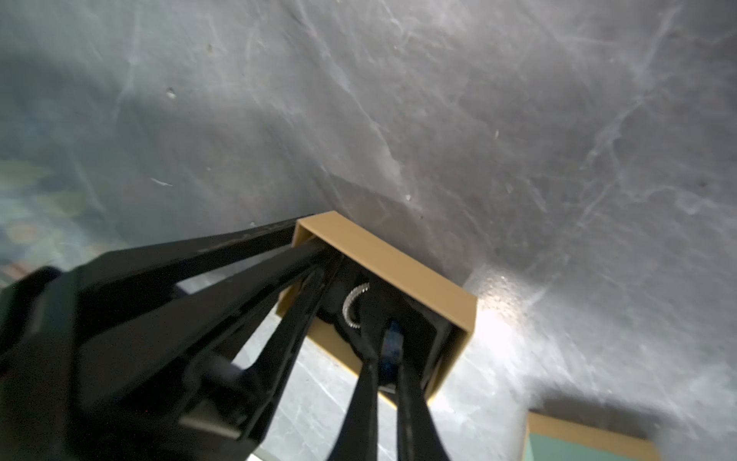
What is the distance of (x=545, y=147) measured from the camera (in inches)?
3.73

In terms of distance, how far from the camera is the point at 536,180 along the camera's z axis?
9.8 centimetres

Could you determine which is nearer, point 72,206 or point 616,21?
point 616,21

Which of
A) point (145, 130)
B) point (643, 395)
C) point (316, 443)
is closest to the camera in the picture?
point (643, 395)

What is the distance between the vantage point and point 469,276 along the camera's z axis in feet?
0.381

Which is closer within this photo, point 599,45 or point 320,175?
point 599,45

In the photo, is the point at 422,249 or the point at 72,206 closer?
the point at 422,249

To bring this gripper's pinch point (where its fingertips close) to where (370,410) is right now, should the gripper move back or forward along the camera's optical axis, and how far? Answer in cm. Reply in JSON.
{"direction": "back", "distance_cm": 2.5}

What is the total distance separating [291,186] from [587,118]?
0.411ft

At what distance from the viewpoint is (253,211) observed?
0.475ft

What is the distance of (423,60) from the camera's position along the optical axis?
0.325ft

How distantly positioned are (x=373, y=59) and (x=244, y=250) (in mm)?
90

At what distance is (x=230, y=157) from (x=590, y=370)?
0.196m

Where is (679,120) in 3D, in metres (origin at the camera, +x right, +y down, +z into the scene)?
(0.095, -0.031, 0.082)

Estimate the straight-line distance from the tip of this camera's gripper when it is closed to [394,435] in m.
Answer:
0.093

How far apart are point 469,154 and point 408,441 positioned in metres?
0.090

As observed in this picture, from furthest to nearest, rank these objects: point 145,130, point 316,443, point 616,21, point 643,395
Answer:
point 316,443 → point 145,130 → point 643,395 → point 616,21

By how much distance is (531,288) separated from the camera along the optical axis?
4.31 inches

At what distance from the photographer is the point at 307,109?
4.68 inches

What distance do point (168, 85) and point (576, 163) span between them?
197mm

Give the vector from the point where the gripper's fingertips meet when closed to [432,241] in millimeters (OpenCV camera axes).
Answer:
(23, -44, 22)

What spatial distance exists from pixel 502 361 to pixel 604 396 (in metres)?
0.042

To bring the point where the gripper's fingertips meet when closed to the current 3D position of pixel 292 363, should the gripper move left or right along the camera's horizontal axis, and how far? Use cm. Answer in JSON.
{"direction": "left", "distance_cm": 3.8}

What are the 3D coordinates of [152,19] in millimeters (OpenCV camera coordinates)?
(-116, -98, 132)

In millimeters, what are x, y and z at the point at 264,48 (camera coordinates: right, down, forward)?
(-52, -75, 117)

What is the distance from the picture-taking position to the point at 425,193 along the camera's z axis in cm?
11.2

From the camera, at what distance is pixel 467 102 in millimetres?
99
